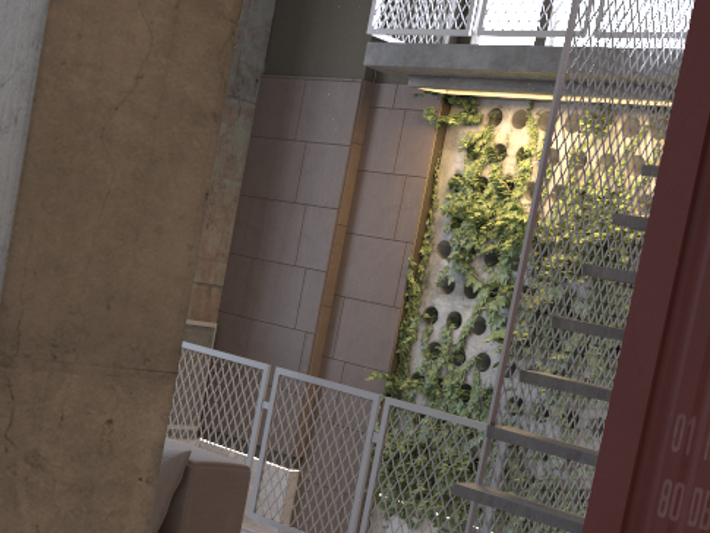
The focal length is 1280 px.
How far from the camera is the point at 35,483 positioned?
9.26 ft

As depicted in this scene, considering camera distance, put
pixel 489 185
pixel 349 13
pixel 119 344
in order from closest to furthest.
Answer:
pixel 119 344 → pixel 489 185 → pixel 349 13

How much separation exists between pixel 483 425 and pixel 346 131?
4152mm

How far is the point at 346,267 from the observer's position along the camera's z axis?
1026cm

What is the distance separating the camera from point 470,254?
9.60m

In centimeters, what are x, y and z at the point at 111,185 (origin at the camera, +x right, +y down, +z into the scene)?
(-54, -18, 288)

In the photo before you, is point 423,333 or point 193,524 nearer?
point 193,524

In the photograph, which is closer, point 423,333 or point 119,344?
point 119,344

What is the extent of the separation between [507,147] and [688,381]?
4848 mm

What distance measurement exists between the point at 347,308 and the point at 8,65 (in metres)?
7.48

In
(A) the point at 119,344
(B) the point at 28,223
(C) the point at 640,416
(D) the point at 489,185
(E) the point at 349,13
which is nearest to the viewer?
(B) the point at 28,223

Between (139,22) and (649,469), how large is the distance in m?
2.91

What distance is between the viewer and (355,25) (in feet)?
34.1

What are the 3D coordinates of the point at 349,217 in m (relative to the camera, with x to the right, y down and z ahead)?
(-0.05, -0.38, 10.30)

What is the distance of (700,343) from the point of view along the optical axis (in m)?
4.86

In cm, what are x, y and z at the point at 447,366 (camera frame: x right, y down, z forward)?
(69, 75, 961)

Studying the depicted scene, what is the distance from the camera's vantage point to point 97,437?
293 cm

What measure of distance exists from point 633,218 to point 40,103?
4603mm

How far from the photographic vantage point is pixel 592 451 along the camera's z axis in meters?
6.02

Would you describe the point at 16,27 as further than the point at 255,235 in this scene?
No

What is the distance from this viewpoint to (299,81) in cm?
1070

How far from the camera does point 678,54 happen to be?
7612mm

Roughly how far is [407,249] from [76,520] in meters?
7.06
